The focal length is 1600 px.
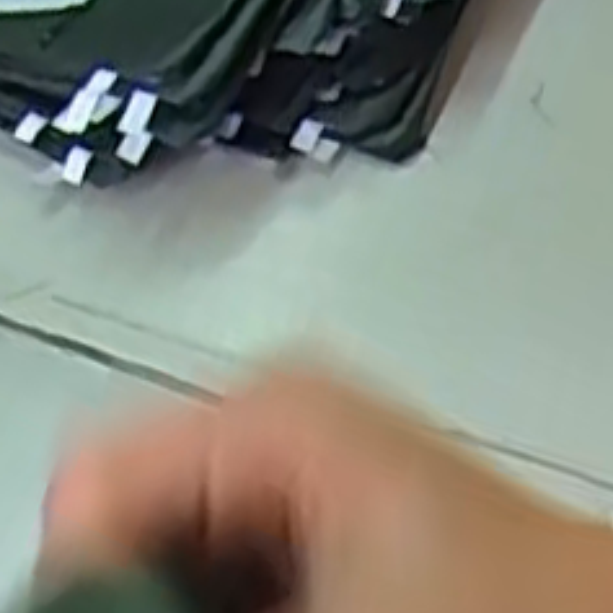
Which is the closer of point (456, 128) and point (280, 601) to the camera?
point (280, 601)

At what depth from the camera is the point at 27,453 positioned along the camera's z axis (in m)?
0.614

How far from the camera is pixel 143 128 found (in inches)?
26.47

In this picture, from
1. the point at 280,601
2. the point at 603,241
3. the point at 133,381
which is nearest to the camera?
the point at 280,601

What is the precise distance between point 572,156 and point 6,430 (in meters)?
0.287

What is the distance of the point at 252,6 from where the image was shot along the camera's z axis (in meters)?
0.674

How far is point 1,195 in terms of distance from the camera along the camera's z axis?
0.691 meters

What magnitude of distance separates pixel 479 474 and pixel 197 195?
430mm

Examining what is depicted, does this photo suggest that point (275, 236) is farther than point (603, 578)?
Yes

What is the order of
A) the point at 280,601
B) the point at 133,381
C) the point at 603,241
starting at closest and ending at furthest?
the point at 280,601 < the point at 133,381 < the point at 603,241

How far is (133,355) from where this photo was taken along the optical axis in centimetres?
64.5

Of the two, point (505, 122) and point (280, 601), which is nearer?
point (280, 601)

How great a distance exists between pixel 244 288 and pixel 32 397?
0.330ft

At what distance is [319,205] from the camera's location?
0.698 m

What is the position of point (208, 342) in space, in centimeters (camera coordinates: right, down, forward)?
(-4.0, 1.5, 65.3)

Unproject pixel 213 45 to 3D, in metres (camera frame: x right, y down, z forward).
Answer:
(-0.038, -0.109, 0.663)

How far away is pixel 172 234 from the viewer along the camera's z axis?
687 millimetres

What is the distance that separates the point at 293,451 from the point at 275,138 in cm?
45.5

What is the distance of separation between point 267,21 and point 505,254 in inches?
5.55

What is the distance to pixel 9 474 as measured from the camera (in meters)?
0.610

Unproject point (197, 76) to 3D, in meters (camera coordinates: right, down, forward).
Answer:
(-0.045, -0.096, 0.665)

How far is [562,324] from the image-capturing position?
0.672m

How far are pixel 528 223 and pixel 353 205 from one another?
76 millimetres
